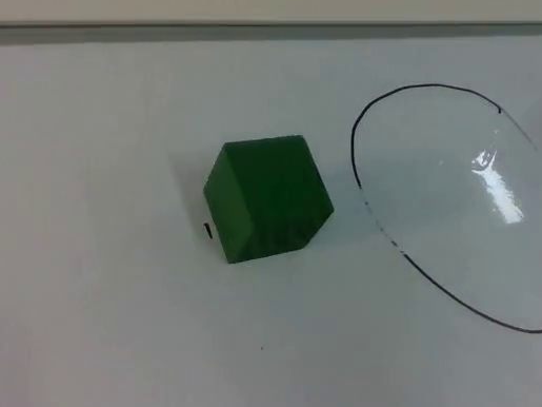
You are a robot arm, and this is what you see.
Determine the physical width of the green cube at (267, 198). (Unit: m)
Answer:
I'd estimate 0.068 m.
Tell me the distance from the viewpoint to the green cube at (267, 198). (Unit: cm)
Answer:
The green cube at (267, 198) sits about 33.6 cm away.
